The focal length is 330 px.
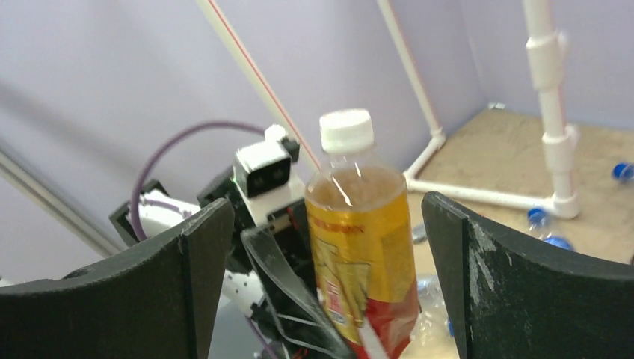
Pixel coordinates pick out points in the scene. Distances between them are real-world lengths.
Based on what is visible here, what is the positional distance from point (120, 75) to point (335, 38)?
46.6cm

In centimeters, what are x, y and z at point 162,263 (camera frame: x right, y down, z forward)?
(-4.0, 2.0, 8.0)

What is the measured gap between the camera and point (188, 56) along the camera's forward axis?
646 millimetres

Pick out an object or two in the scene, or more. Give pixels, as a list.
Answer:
- bottle (362, 247)

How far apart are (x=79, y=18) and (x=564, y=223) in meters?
0.966

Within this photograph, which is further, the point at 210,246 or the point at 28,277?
the point at 28,277

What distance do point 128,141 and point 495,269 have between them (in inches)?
28.47

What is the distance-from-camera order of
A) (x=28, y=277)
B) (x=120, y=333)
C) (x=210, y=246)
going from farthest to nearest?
(x=28, y=277)
(x=210, y=246)
(x=120, y=333)

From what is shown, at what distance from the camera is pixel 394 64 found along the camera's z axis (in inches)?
33.45

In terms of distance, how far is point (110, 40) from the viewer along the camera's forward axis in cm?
59.4

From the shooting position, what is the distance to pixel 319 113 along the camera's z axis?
0.797m

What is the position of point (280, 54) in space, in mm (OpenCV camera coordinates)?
(-94, -289, 729)

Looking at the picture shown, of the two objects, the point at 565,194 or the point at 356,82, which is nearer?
the point at 565,194

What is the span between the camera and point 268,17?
0.701m

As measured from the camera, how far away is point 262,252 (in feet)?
0.820

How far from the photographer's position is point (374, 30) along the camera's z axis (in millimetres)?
806

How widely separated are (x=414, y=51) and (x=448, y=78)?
0.140 m

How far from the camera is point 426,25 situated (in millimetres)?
830
